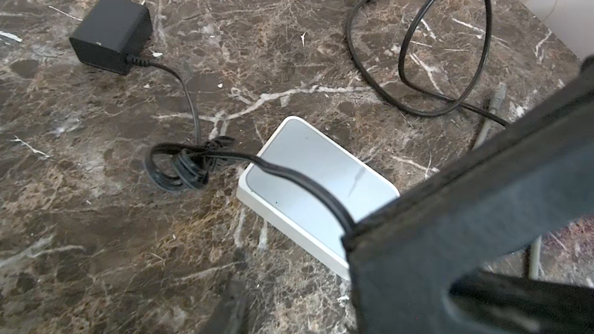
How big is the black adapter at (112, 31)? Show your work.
Actual size: about 5.4 cm
Endpoints: (92, 66), (130, 2)
Apparent size = sqrt((130 - 92)^2 + (66 - 2)^2) = 74 px
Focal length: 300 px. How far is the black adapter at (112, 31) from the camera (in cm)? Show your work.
Depth = focal length * actual size / apparent size = 300 * 5.4 / 74 = 21.9 cm
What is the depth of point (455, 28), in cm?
39.2
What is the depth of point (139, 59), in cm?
23.6
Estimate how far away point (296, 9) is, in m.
0.32
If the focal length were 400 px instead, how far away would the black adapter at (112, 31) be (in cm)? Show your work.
Depth = focal length * actual size / apparent size = 400 * 5.4 / 74 = 29.2 cm
